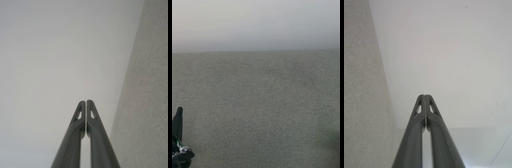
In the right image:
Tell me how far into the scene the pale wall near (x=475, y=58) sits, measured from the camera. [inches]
about 23.2 in
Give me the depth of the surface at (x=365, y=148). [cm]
about 26.1 cm
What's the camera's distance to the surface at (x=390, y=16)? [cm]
about 48.4 cm
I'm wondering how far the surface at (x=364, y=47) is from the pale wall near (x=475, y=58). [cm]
about 50.8 cm
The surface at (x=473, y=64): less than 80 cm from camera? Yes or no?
yes
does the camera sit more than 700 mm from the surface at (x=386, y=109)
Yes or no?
no
